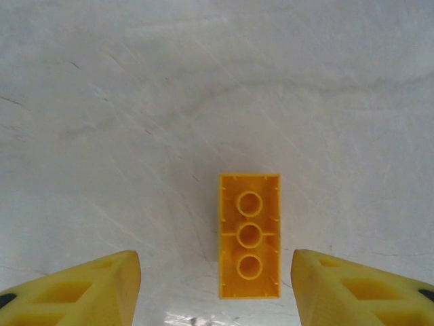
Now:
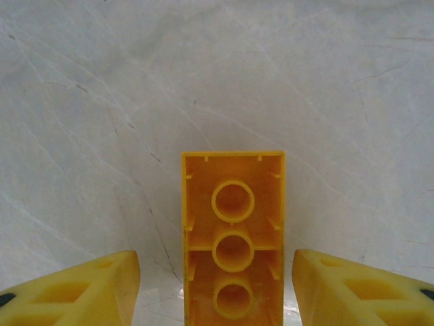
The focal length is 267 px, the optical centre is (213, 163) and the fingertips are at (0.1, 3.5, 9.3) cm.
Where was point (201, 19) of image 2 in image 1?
[226, 92]
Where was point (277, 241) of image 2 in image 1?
[276, 228]
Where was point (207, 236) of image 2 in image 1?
[233, 226]
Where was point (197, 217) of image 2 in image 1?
[228, 213]
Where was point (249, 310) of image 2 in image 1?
[259, 274]
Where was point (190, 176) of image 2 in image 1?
[224, 188]
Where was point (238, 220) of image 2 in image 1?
[252, 215]
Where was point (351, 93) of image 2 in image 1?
[319, 139]
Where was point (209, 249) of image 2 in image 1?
[234, 234]
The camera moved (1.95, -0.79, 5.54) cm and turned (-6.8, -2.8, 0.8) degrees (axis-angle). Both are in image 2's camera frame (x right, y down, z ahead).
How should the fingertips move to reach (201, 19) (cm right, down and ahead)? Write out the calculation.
Same point in image 1: (226, 92)
Lens distortion: small
With the camera's turn undone = (226, 92) rotated by (6.8, 2.8, -0.8) degrees = (239, 56)
Parallax in x = 239 - 201 = 38 px
Pixels from centre = 239 - 213 = 26 px
Depth = (focal length * move right - pixels from centre * move ahead) / parallax = (267 * 1.95 - 26 * 5.54) / 38 = (520.65 - 144.04) / 38 = 376.61 / 38 = 9.9 cm
Right of the camera = (x - centre x) * depth / focal length = (201 - 213) * 9.9 / 267 = -0.4 cm
Down from the camera = (y - centre y) * depth / focal length = (19 - 163) * 9.9 / 267 = -5.3 cm
Offset = (right, down, depth) - fingertips = (-0.4, -5.3, 9.9) - (0.1, 3.5, 9.3) = (-0.5, -8.8, 0.6) cm
If I closed now, would that point be between the fingertips? no
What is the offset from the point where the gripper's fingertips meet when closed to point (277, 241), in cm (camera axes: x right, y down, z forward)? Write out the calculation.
Same point in image 1: (276, 228)
Lens distortion: small
With the camera's turn undone = (276, 228) rotated by (6.8, 2.8, -0.8) degrees = (289, 195)
Parallax in y = 195 - 241 = -46 px
Pixels from centre = 195 - 163 = 32 px
Depth = (focal length * move down - pixels from centre * move ahead) / parallax = (267 * (-0.79) - 32 * 5.54) / (-46) = (-210.93 - 177.28) / (-46) = -388.21 / (-46) = 8.4 cm
Right of the camera = (x - centre x) * depth / focal length = (277 - 213) * 8.4 / 267 = 2.0 cm
Down from the camera = (y - centre y) * depth / focal length = (241 - 163) * 8.4 / 267 = 2.5 cm
Offset = (right, down, depth) - fingertips = (2.0, 2.5, 8.4) - (0.1, 3.5, 9.3) = (1.9, -1.0, -0.9) cm
If I closed now, would that point be between the fingertips? maybe
